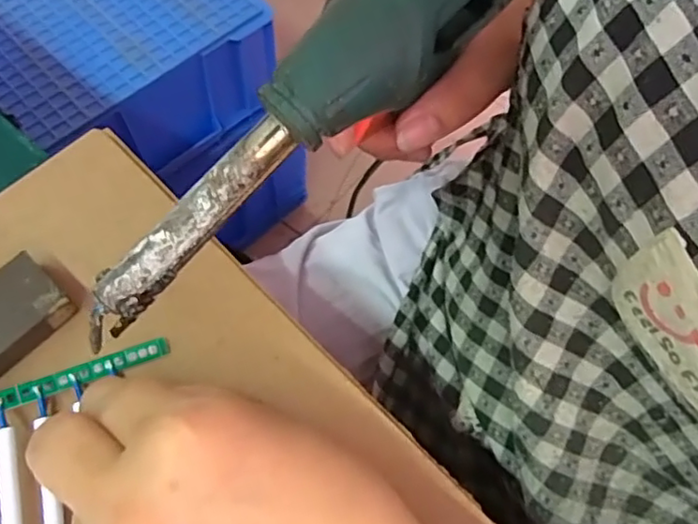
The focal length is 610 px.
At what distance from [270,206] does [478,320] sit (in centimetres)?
91.7

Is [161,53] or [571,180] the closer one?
[571,180]

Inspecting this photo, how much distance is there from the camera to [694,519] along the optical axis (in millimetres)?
250

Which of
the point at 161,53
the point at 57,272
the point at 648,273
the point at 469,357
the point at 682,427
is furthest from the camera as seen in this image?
the point at 161,53

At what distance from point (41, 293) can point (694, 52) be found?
221 mm

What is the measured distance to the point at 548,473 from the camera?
24.4cm

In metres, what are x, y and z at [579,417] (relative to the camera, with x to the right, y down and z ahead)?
(0.086, 0.058, 0.240)

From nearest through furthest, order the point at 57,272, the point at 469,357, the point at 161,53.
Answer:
1. the point at 57,272
2. the point at 469,357
3. the point at 161,53

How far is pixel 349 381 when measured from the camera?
0.23 meters

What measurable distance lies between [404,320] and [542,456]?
14.2cm

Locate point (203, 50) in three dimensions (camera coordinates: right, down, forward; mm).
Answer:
(-179, -260, 731)

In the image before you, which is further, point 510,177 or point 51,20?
point 51,20

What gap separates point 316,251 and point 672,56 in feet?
0.93

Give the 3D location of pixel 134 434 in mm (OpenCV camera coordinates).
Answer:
(-54, 43, 152)

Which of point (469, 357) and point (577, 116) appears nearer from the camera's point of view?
point (577, 116)

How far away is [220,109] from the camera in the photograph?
33.58 inches

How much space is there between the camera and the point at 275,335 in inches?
9.34

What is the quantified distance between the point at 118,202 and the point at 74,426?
0.12 meters

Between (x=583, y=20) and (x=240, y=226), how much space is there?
999 mm

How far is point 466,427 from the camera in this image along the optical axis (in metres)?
0.32

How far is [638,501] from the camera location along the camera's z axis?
0.26 meters

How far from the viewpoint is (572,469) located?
0.24 meters

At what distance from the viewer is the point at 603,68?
17.8cm
